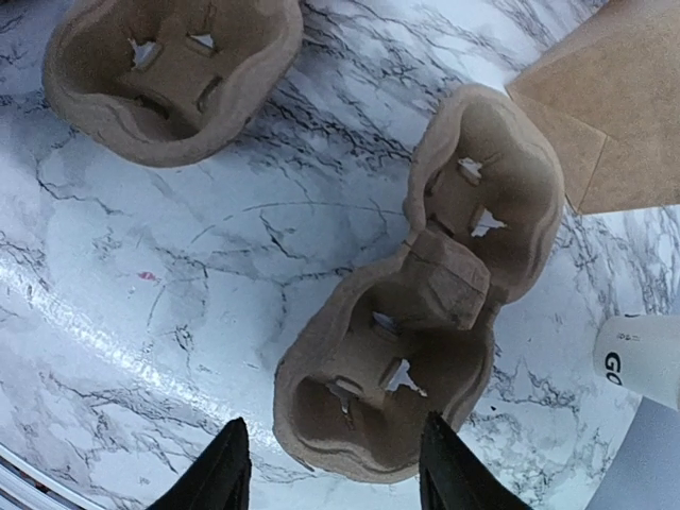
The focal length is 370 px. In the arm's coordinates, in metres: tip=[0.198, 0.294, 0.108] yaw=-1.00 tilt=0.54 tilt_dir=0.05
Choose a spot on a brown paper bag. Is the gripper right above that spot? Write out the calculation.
Brown paper bag: pixel (627, 96)
Where the gripper would land: (296, 378)
Gap right in the picture: about 0.185 m
Gap up in the picture: about 0.142 m
Picture right, in the arm's axes = (cos(yaw), sin(yaw)) = (cos(-1.00), sin(-1.00)) = (0.540, -0.841)
Picture up, in the arm's axes = (-sin(yaw), cos(yaw)) = (0.841, 0.540)
Move = gap right * picture right + gap up * picture up = 0.185 * (0.540, -0.841) + 0.142 * (0.841, 0.540) = (0.219, -0.079) m
Target = tip + move = (0.198, 0.294) + (0.219, -0.079) = (0.417, 0.215) m
Distance to move = sqrt(0.219^2 + (-0.079)^2) = 0.233 m
Lined up (within 0.02 m)? 0.233 >= 0.02, so no
